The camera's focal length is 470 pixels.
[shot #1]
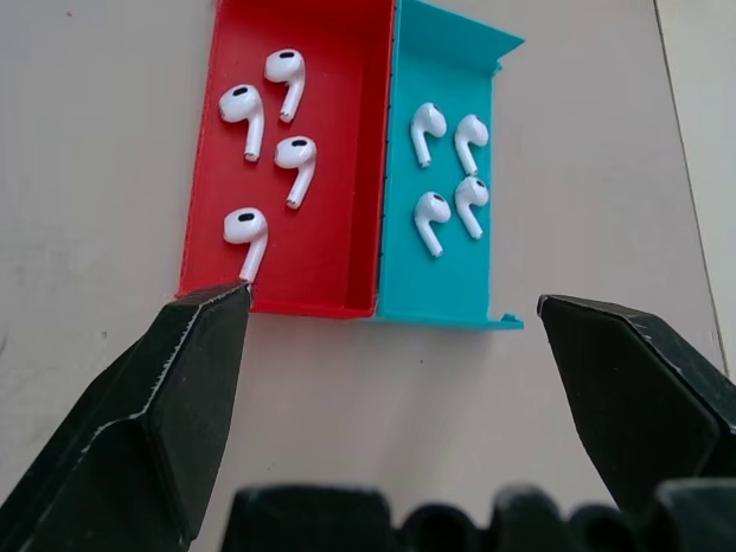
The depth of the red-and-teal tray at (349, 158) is 21.9 centimeters.
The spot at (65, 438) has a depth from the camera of 5.6 centimeters.
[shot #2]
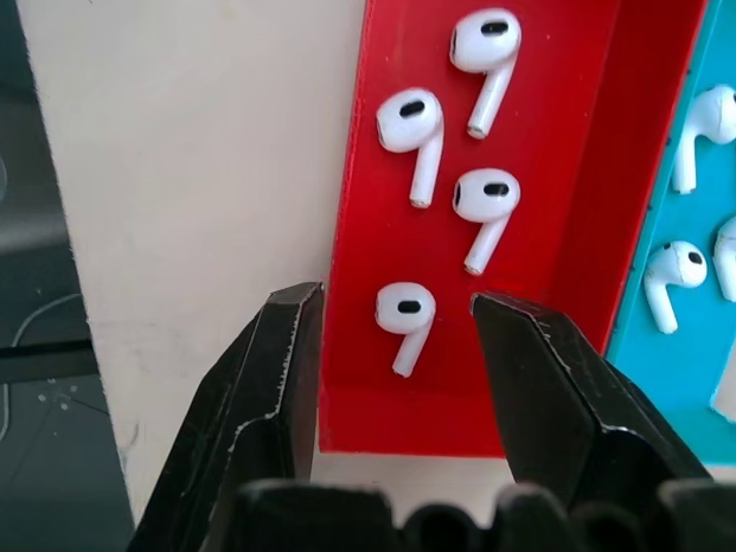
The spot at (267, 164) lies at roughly 13.1 centimeters from the camera.
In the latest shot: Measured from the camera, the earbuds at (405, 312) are 13.5 centimeters away.
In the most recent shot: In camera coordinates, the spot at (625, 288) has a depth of 12.1 centimeters.
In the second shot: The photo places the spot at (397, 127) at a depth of 12.0 centimeters.
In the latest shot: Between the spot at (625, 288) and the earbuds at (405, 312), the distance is 5.8 centimeters.
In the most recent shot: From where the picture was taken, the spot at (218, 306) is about 14.1 centimeters away.
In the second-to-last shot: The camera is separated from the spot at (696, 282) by 29.9 centimeters.
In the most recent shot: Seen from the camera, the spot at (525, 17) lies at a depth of 12.6 centimeters.
